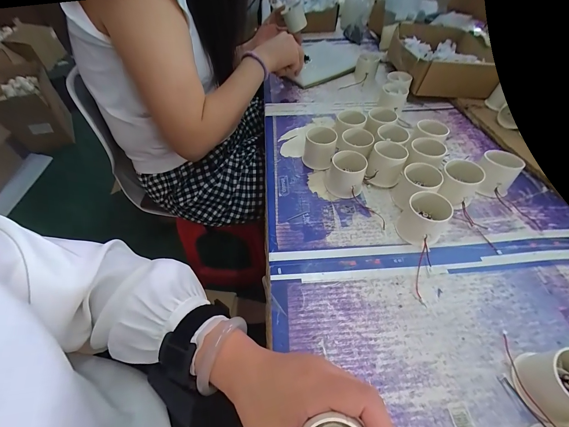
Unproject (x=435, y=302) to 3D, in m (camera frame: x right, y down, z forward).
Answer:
(0.174, 0.102, 0.298)

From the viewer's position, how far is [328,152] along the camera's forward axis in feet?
1.39

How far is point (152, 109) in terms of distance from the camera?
1.726 ft

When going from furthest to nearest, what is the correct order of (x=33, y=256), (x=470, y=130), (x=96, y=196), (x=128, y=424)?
(x=96, y=196)
(x=470, y=130)
(x=128, y=424)
(x=33, y=256)

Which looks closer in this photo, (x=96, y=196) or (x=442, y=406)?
(x=442, y=406)

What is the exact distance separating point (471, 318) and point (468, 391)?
0.07 metres

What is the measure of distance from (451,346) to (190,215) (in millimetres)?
536

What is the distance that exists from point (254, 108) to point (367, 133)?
39.6 centimetres

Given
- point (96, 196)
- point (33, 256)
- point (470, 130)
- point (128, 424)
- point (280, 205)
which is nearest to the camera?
point (33, 256)

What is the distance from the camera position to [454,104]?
555 millimetres

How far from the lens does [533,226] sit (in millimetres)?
351

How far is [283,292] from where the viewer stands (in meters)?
0.30

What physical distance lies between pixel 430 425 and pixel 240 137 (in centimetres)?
61.9

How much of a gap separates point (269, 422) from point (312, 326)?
0.10 meters

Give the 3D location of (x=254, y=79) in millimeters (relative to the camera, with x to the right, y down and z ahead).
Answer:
(-57, -257, 496)

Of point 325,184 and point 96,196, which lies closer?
point 325,184

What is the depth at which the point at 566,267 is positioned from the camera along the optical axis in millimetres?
311

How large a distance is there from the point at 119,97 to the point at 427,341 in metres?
0.59

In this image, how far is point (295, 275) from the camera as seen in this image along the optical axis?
0.32m

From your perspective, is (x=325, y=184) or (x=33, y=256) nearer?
(x=33, y=256)

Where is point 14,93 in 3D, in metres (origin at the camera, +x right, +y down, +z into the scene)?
(-1.472, -0.650, 1.417)

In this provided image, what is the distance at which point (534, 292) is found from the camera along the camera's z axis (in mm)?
297

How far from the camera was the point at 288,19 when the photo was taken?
0.67 m
